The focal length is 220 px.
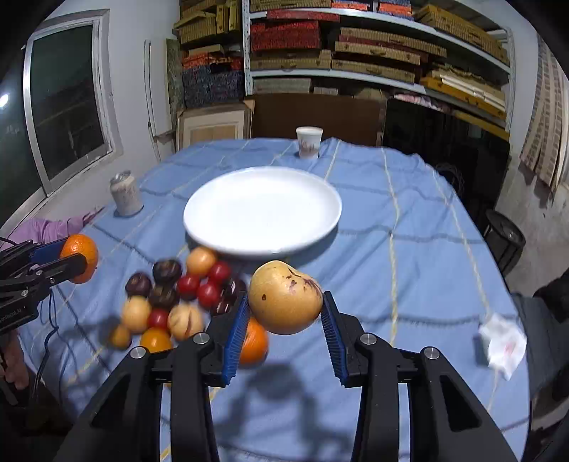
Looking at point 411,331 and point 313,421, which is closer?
point 313,421

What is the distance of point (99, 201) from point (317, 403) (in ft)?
5.077

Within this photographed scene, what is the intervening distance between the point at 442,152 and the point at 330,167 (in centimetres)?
104.6

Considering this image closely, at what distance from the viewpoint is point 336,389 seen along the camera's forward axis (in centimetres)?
16.5

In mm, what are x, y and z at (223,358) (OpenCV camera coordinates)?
(-21, 39, 65)

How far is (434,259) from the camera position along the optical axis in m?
0.277

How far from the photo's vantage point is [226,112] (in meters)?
1.286

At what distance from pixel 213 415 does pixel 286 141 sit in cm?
75.3

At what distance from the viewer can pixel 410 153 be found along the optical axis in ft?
3.630

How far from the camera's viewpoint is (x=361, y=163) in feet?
1.857

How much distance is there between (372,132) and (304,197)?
1.118 metres

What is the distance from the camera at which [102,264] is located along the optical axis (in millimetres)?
285

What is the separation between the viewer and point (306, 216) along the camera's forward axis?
0.359 meters

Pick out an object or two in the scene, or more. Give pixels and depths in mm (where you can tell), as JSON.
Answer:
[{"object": "crumpled tissue", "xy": [503, 345]}, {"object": "empty white plate", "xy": [263, 211], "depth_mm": 371}, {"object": "blue cloth", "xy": [409, 249], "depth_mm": 304}, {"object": "paper cup", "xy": [308, 142], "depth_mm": 542}, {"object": "orange", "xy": [81, 249]}]

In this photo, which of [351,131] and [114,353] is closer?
[114,353]

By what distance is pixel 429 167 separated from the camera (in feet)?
1.791

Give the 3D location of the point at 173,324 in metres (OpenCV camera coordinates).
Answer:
(-0.112, 0.082, 0.187)

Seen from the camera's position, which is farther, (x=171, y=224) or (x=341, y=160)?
(x=341, y=160)
